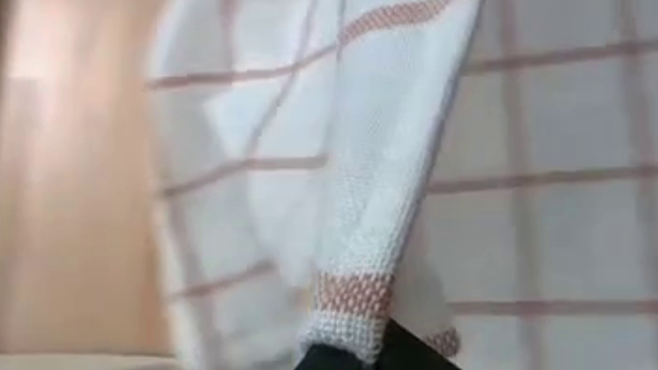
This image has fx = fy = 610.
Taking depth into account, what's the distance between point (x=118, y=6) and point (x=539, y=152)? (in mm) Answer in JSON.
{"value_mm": 290}
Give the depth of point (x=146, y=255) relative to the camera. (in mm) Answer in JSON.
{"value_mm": 367}
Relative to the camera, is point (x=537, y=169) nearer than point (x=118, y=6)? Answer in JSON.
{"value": true}
